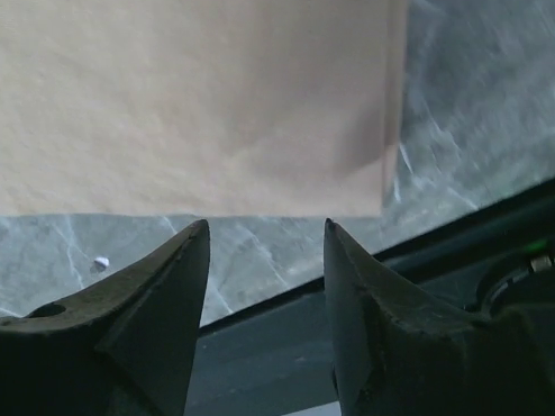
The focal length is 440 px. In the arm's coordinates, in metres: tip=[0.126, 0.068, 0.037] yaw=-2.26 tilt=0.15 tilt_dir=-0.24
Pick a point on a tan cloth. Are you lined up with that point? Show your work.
Tan cloth: pixel (116, 62)
Where the gripper would land: (273, 171)
Error right in the picture: about -0.050 m
Error up in the picture: about 0.045 m
Picture right, in the arm's axes = (cos(yaw), sin(yaw)) = (cos(-2.26), sin(-2.26)) = (-0.636, -0.772)
Picture up, in the arm's axes = (-sin(yaw), cos(yaw)) = (0.772, -0.636)
Move = error right * picture right + error up * picture up = -0.050 * (-0.636, -0.772) + 0.045 * (0.772, -0.636) = (0.067, 0.010) m
Target = tip + move = (0.126, 0.068) + (0.067, 0.010) = (0.193, 0.078) m
Length of the move = sqrt(0.067^2 + 0.010^2) = 0.068 m
Lined up (within 0.02 m)? 0.068 >= 0.02, so no
